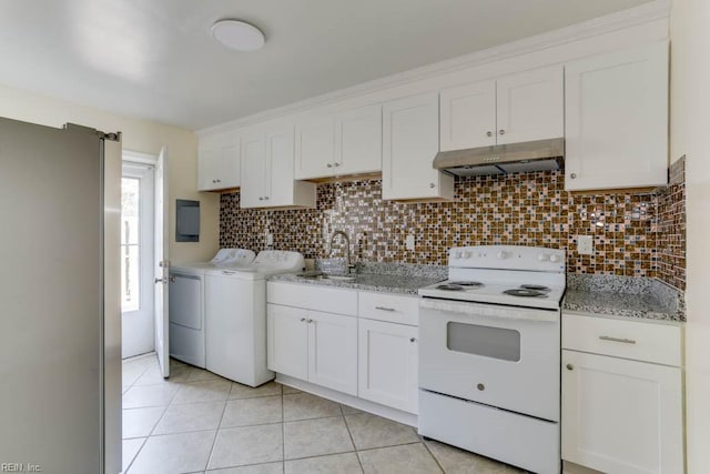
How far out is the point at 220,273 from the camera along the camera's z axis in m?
2.98

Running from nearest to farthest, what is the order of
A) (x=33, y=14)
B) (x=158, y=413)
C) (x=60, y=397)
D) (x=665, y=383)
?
(x=60, y=397) → (x=665, y=383) → (x=33, y=14) → (x=158, y=413)

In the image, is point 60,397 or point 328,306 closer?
point 60,397

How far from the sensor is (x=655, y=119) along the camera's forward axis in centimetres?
175

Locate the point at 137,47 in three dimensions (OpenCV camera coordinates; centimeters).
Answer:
(-129, -112, 210)

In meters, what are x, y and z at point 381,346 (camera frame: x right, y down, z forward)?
(0.17, 0.71, 2.29)

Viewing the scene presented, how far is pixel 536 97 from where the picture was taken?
204cm

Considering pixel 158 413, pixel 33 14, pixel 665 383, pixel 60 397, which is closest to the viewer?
pixel 60 397

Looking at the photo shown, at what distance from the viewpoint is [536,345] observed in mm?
1746

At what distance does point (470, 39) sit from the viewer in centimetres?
203

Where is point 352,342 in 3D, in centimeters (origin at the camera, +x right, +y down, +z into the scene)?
(-2, 72, 241)

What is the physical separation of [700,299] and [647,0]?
1415 mm

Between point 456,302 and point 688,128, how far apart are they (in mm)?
1244

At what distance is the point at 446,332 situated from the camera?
1994 millimetres

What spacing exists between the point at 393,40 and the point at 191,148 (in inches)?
106

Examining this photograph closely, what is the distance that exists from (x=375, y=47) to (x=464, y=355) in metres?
1.85

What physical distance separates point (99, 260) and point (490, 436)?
78.4 inches

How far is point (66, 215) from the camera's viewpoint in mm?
1188

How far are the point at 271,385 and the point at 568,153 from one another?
2.63 metres

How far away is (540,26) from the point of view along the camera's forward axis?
1900 millimetres

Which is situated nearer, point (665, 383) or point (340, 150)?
point (665, 383)

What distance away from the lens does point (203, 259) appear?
3885 mm

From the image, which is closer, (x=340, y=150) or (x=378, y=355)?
(x=378, y=355)
